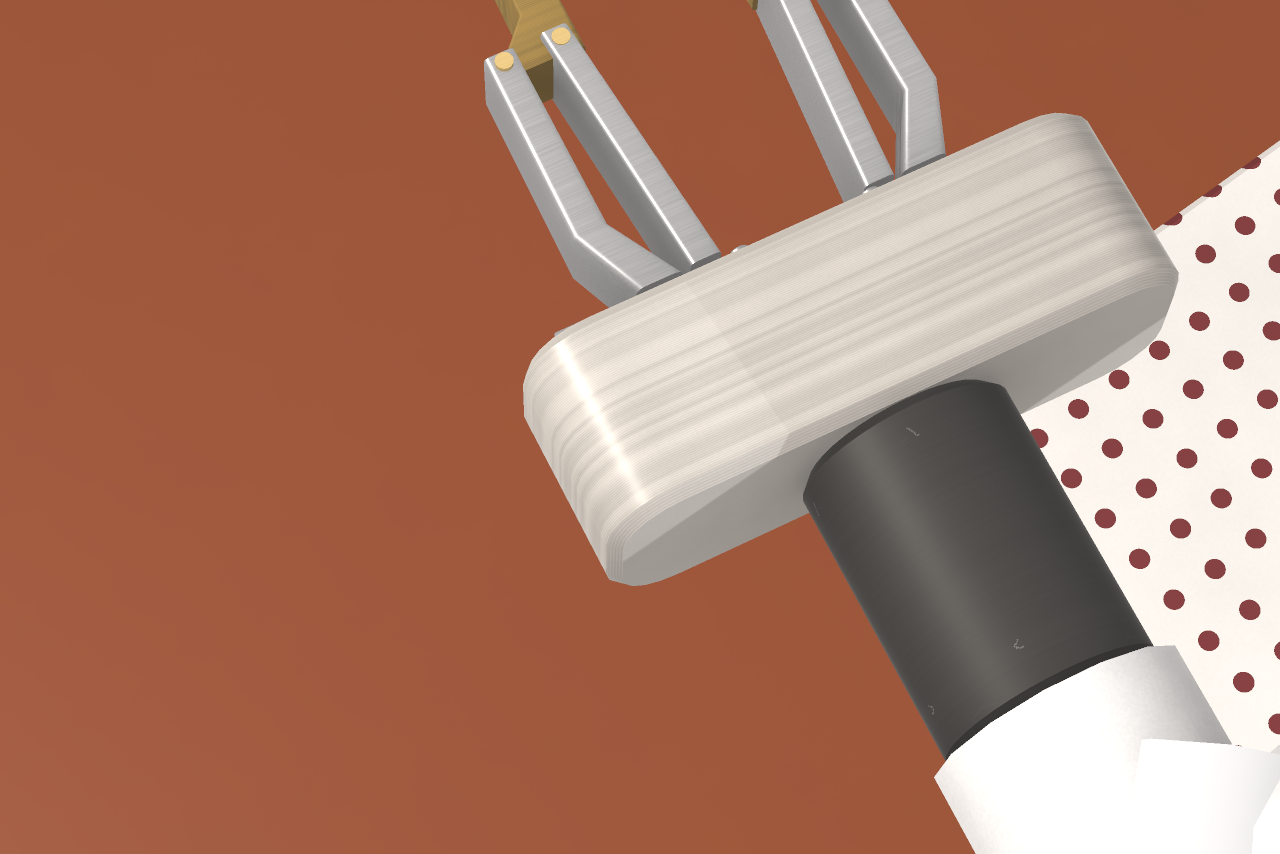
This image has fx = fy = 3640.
What distance separates the spot at (587,31) from the camera? around 2.063 m
need distance the spot at (587,31) to the spot at (228,645) around 0.410 m
Find the depth of the spot at (1101,114). around 2.047 m
Compute the depth difference, the spot at (228,645) minus the spot at (657,502). around 1.121 m
